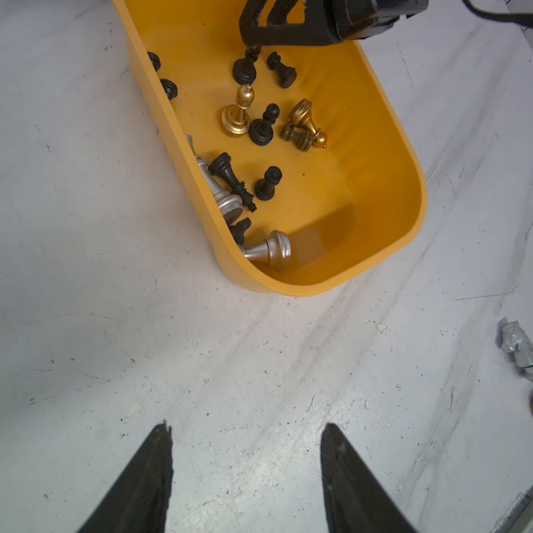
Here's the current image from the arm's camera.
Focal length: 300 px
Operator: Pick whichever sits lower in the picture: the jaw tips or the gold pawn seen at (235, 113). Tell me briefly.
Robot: In the picture, the jaw tips appear lower than the gold pawn seen at (235, 113).
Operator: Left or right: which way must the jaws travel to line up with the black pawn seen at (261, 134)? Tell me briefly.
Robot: Confirmed: right.
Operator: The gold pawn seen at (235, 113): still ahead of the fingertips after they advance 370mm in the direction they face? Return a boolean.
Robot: false
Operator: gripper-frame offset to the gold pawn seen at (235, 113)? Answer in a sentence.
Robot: It's 1mm left, 82mm up and 193mm forward.
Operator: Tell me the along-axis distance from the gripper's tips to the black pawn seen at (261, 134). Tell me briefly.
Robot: Roughly 198mm.
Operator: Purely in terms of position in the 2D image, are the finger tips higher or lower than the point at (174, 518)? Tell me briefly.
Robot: In the 2D image, the finger tips appear higher than the point at (174, 518).
